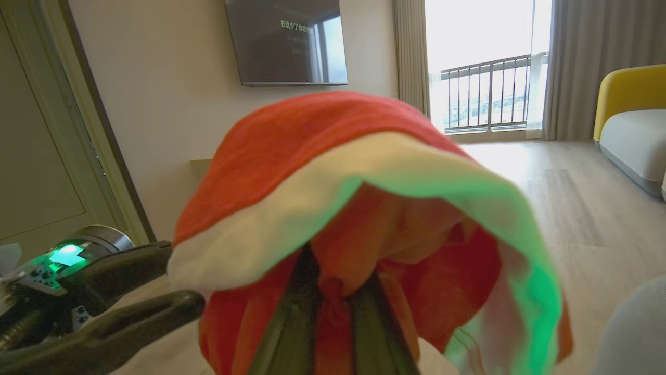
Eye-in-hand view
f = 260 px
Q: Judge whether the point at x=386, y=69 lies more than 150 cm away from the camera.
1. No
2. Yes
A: 2
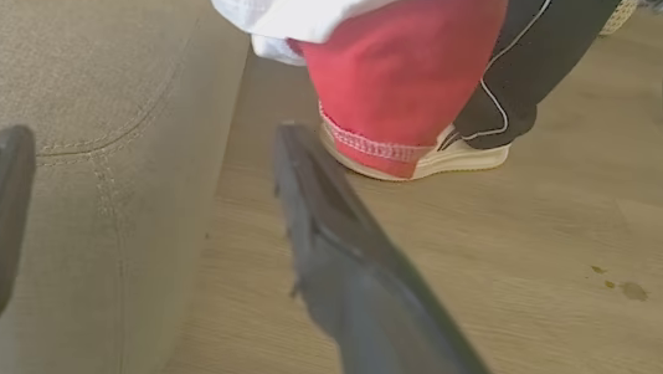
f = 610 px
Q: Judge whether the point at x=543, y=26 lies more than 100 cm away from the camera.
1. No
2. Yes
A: 1
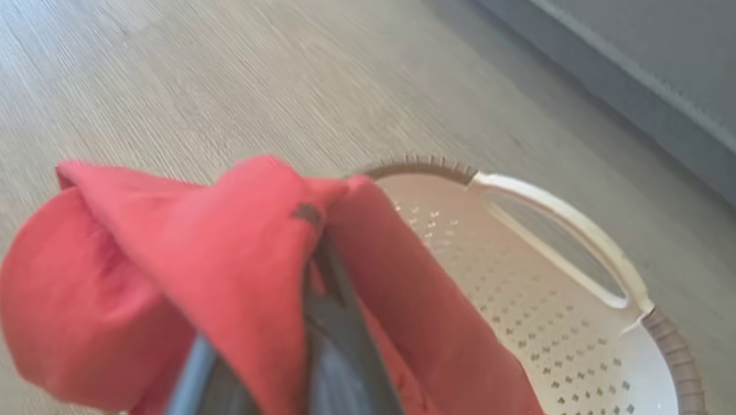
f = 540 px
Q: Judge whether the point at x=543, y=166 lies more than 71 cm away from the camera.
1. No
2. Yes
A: 1
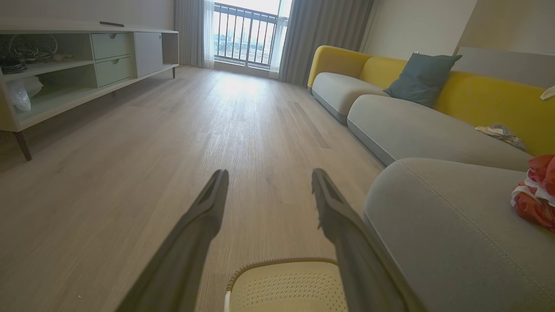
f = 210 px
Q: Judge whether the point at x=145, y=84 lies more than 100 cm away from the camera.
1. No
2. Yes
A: 2
